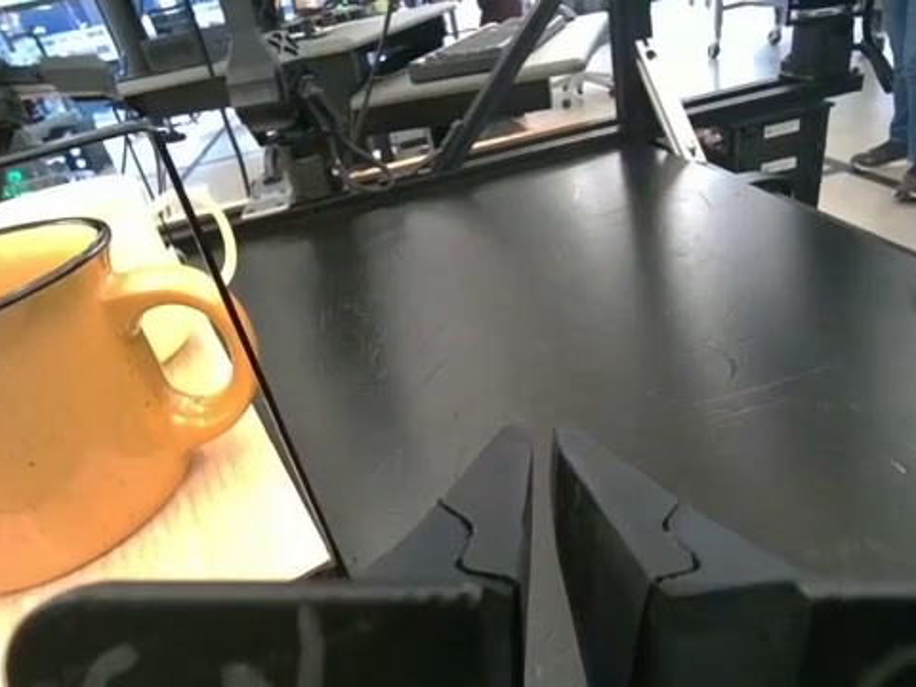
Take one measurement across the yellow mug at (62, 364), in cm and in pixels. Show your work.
Actual span: about 12.8 cm
Edge pixels: (62, 222), (62, 573)
Apparent span = 573 - 222 = 351 px
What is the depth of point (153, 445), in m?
0.225
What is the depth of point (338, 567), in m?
0.206
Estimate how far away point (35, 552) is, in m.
0.202
